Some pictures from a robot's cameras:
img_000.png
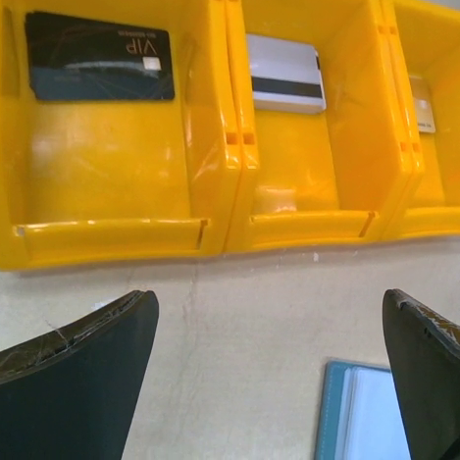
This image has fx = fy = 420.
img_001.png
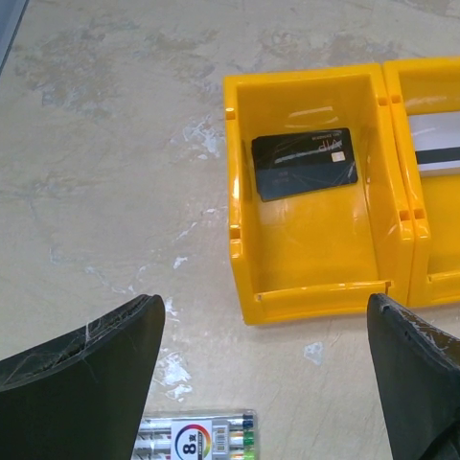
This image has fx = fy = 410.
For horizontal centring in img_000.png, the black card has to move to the right.
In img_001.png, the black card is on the right.
